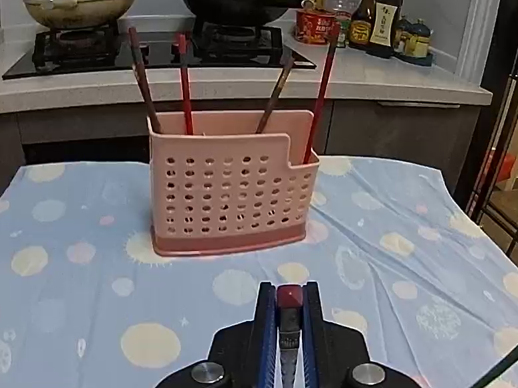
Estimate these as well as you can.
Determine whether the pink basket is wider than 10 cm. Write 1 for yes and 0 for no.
1
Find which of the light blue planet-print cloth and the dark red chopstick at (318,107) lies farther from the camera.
the dark red chopstick
